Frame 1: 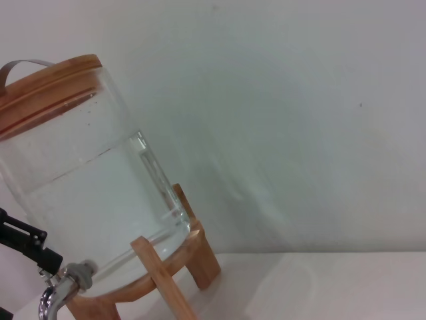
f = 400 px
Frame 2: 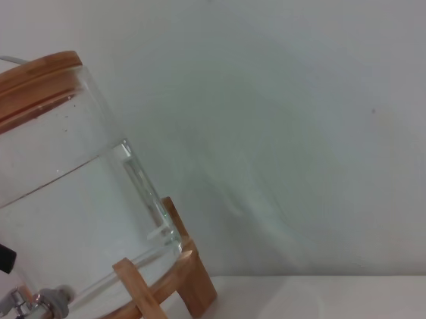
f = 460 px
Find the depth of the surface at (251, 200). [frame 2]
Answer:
roughly 20.9 inches
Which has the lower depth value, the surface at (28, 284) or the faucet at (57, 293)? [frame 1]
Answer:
the faucet at (57, 293)
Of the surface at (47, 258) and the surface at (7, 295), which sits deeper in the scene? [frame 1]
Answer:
the surface at (7, 295)
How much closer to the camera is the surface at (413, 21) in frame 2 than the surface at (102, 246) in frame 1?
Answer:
2.7 inches
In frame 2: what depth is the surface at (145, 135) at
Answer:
roughly 23.1 inches
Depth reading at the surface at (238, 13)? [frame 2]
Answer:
roughly 16.8 inches
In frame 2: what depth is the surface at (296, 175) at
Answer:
roughly 18.6 inches
